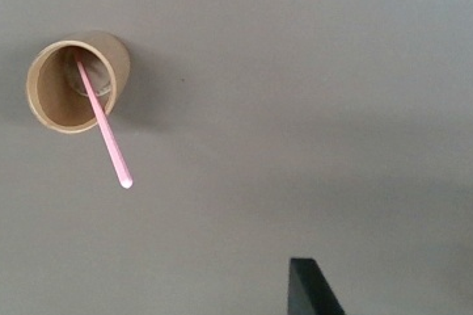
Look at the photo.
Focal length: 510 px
The tan cup closer than 20 cm to the fingertips? no
Quick sanity check: is the pale-pink chopstick closer than 10 cm to the end effector tips? no
